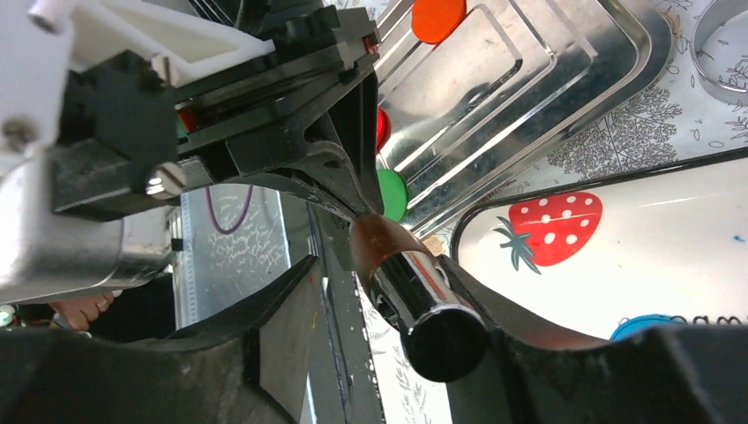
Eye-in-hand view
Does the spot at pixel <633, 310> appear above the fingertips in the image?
No.
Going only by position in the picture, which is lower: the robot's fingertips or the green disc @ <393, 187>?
In the picture, the robot's fingertips appear lower than the green disc @ <393, 187>.
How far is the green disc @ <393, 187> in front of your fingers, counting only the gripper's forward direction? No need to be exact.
Approx. 21 centimeters.
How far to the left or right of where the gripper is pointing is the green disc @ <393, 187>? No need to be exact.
Roughly 2 centimeters to the right for the green disc @ <393, 187>.
